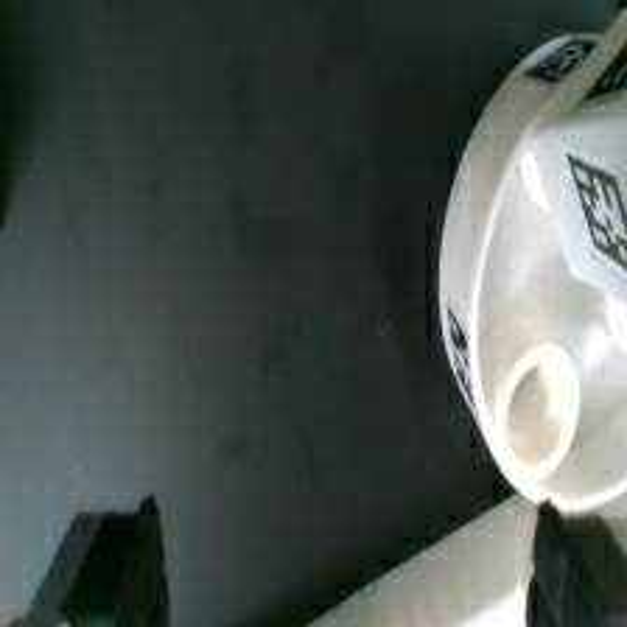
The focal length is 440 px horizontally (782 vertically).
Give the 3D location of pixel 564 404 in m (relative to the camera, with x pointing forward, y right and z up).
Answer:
(0.175, 0.097, -0.021)

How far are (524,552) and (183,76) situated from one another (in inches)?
6.99

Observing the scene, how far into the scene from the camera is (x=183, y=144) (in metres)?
0.166

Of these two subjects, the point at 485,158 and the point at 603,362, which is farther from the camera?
the point at 603,362

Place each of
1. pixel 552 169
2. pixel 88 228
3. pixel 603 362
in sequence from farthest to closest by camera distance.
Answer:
pixel 603 362 → pixel 88 228 → pixel 552 169

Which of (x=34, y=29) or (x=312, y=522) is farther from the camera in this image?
(x=312, y=522)

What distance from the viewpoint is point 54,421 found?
181mm

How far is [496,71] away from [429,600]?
128mm

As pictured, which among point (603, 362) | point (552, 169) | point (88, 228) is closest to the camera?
point (552, 169)

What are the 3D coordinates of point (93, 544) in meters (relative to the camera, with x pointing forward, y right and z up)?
(0.073, -0.037, -0.022)

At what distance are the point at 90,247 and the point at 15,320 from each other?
0.035 meters

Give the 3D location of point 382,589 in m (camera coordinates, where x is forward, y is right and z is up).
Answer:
(0.209, 0.030, -0.075)

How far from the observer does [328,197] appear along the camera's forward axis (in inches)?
6.88

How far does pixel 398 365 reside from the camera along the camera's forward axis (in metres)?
0.192

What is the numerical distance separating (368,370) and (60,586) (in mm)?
138

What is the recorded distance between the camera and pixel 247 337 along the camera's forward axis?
0.183 metres

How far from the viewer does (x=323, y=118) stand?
6.65 inches

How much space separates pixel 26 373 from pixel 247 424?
0.088m

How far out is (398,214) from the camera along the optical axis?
17.9cm

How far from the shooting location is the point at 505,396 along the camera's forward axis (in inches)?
6.53

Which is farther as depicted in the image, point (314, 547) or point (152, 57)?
point (314, 547)

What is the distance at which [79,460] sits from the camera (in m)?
0.186

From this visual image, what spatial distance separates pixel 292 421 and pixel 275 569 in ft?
0.144
